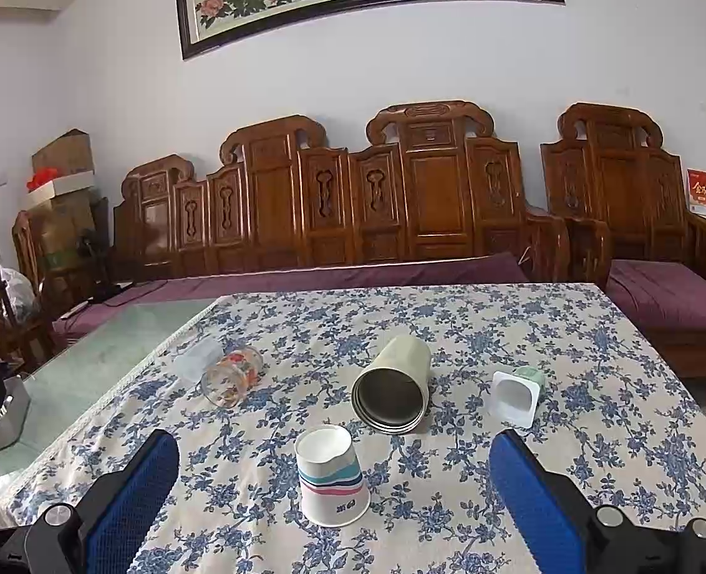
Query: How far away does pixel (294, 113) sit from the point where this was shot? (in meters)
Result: approx. 1.60 m
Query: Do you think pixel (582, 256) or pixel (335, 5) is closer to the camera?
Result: pixel (582, 256)
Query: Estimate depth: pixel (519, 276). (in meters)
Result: approx. 1.22 m
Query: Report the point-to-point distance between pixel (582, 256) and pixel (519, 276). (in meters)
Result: approx. 0.28 m
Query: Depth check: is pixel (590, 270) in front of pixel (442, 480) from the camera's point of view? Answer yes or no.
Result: no
